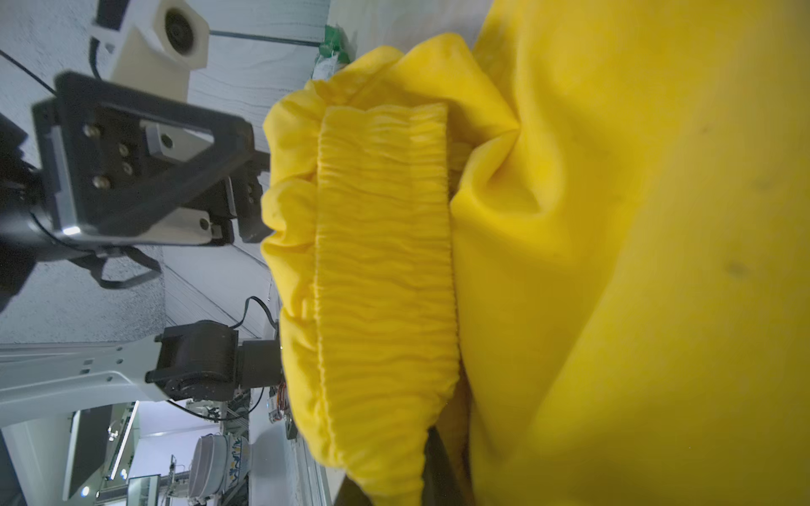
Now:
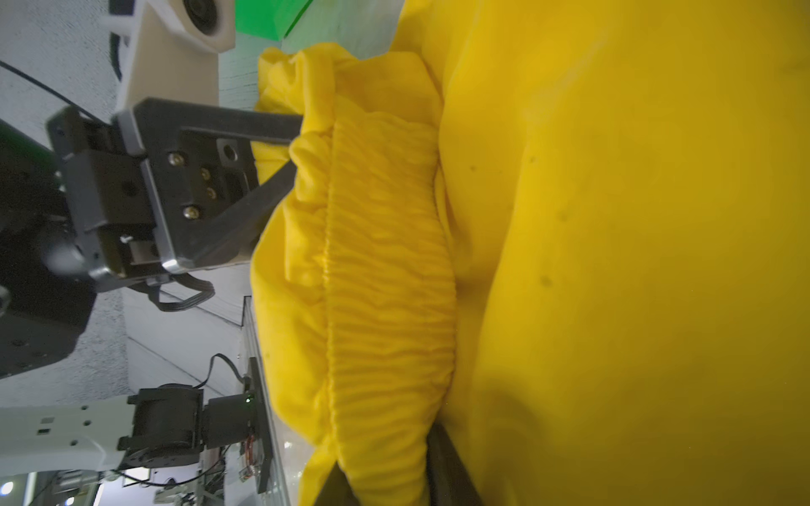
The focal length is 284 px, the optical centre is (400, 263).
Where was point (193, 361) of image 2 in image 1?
[230, 300]
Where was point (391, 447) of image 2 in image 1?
moved
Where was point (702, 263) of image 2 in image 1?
out of view
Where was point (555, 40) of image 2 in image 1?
out of view
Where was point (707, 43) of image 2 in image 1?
out of view
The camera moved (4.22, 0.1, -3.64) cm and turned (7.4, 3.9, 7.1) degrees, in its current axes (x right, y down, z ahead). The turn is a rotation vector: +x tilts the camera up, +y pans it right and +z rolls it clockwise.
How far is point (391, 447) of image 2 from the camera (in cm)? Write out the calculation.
In image 1: it moved, so can't triangulate
Depth by eye: about 7.2 cm
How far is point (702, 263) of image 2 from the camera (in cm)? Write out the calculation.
In image 1: out of view, so can't triangulate
Depth by eye: about 5.1 cm
